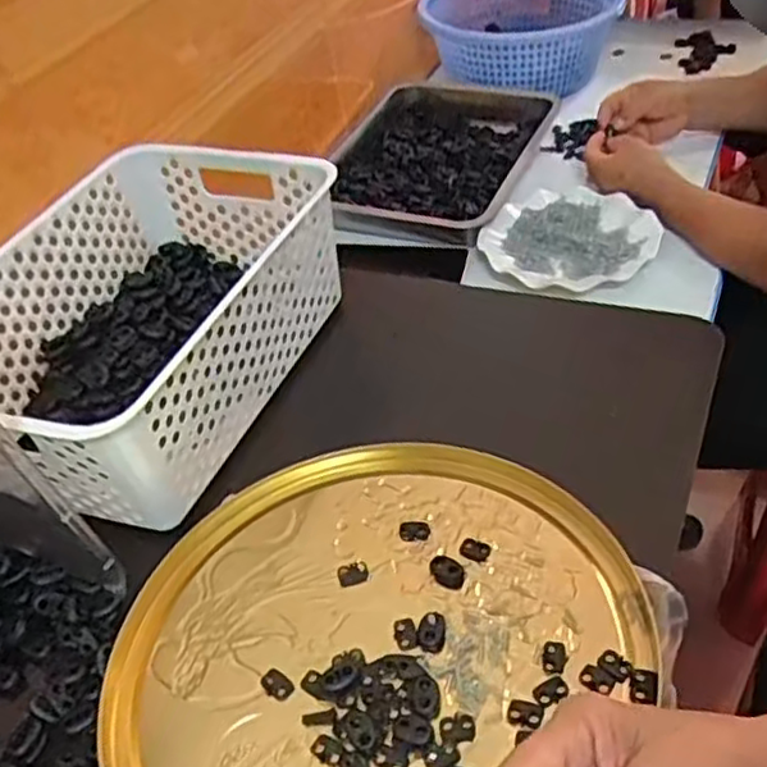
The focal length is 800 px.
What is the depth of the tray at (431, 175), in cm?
100.1
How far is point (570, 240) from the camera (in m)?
0.85
